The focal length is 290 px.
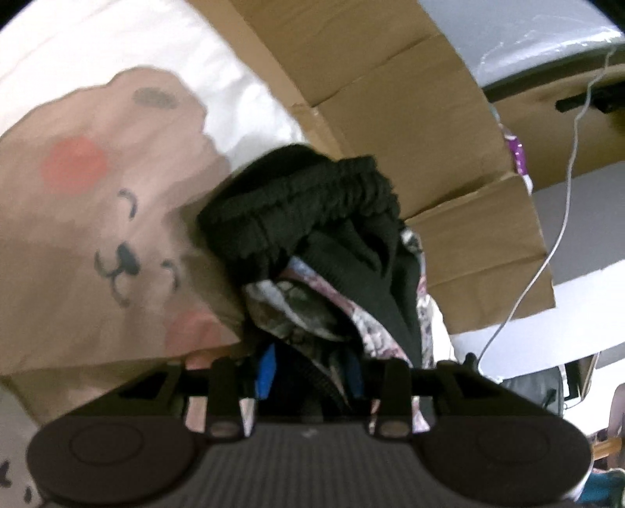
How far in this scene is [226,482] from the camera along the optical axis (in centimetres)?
4.1

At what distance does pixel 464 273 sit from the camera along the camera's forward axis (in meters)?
0.398

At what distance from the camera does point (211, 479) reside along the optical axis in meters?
0.041

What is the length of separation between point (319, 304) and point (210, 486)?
10.2 cm

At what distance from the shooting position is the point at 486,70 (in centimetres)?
32.6

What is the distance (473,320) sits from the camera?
1.408 feet

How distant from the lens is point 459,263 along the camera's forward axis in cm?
39.4

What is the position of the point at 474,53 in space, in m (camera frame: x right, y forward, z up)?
(0.276, 0.318, 0.368)

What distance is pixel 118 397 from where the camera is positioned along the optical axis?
0.065 metres

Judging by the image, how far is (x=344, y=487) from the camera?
1.60 inches

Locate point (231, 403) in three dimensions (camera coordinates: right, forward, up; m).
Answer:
(-0.022, 0.073, -0.037)

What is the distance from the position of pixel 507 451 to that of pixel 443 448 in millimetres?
16

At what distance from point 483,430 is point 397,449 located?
0.021 metres

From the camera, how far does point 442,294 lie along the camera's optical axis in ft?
1.430

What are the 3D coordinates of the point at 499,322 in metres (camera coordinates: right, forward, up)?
(0.319, 0.404, -0.084)
